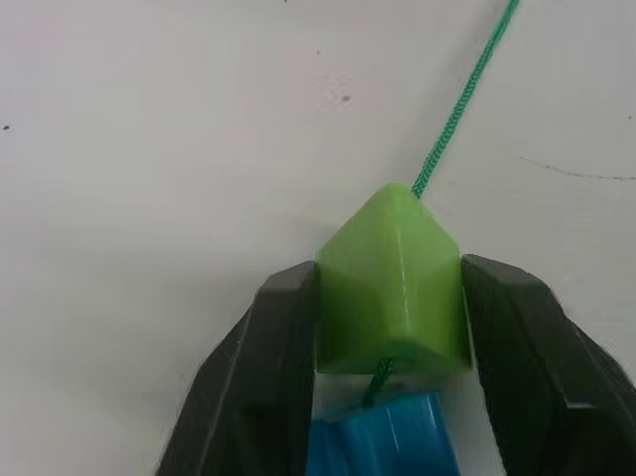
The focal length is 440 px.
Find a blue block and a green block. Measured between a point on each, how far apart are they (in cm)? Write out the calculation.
Blue block: at (390, 451), depth ≈ 8.6 cm
Green block: at (392, 302), depth ≈ 7.6 cm
Gap in the image plane ≈ 3.1 cm
Depth gap = 8.6 - 7.6 = 1.0 cm
Distance = sqrt(gap in the image plane^2 + depth gap^2) = sqrt(3.1^2 + 1.0^2) = 3.3 cm
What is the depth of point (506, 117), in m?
0.115
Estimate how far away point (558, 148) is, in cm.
11.2
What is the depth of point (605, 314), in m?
0.099
